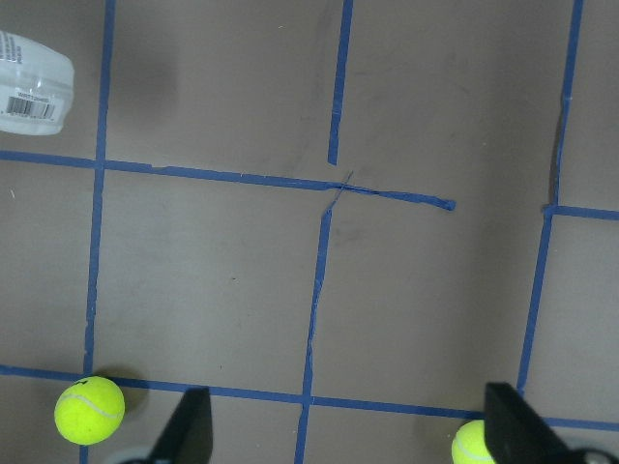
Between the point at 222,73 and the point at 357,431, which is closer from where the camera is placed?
the point at 222,73

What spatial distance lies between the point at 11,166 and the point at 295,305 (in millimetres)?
335

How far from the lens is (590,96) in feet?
1.53

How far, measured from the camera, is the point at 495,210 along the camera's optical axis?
478 mm

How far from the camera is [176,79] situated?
18.20 inches

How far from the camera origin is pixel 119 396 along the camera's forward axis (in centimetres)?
46.6

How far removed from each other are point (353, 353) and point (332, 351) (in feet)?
0.08

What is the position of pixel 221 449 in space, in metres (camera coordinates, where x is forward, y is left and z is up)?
(0.506, 0.100, -0.243)

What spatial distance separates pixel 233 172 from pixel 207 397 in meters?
0.35

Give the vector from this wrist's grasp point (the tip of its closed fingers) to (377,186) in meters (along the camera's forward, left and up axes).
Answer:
(0.315, -0.059, 0.108)

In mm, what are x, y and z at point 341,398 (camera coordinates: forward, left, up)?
(501, -35, -184)

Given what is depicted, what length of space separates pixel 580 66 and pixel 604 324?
27.9cm

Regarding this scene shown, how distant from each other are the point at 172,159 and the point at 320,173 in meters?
0.16

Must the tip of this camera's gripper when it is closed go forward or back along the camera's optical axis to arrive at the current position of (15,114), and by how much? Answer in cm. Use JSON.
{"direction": "forward", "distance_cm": 18.1}

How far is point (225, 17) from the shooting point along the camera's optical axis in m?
0.46

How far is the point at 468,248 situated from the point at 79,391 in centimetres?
42.6

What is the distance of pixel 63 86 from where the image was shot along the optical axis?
0.36 metres

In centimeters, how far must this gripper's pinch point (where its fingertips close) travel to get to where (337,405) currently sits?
36.7

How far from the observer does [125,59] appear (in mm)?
460

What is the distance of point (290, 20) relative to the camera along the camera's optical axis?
1.498 feet

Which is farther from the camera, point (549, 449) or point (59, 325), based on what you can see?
point (59, 325)

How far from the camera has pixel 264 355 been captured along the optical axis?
1.623 feet

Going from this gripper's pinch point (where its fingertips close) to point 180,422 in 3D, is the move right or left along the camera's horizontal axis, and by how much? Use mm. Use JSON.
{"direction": "left", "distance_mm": 48}

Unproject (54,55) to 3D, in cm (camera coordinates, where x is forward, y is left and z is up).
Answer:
(35.7, 20.5, 14.3)

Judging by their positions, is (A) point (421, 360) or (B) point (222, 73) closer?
(B) point (222, 73)

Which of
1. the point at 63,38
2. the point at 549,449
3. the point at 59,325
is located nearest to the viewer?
the point at 549,449

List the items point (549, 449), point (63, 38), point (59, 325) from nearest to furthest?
point (549, 449) < point (63, 38) < point (59, 325)
